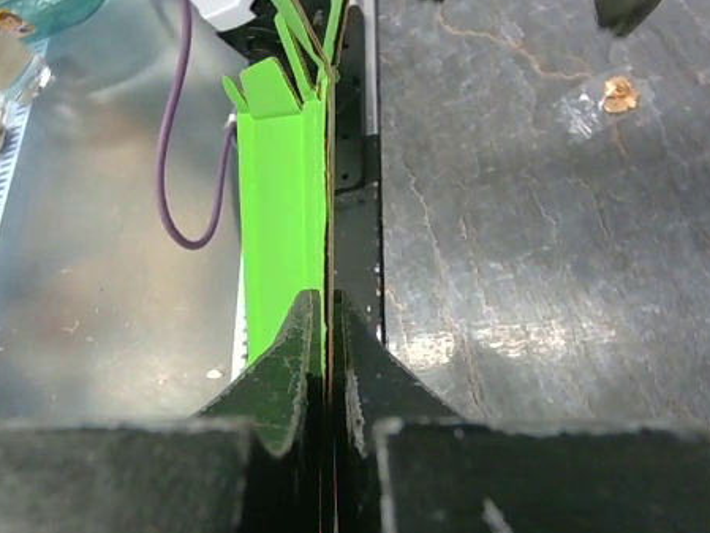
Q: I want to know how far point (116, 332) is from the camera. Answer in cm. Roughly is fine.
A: 56 cm
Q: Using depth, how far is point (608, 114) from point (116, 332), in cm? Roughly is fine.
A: 45 cm
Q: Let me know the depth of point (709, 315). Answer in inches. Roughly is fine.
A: 15 in
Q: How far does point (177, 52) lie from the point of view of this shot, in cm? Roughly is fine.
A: 67 cm
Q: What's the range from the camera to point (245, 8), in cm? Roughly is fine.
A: 41 cm
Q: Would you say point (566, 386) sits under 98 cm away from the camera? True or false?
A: true
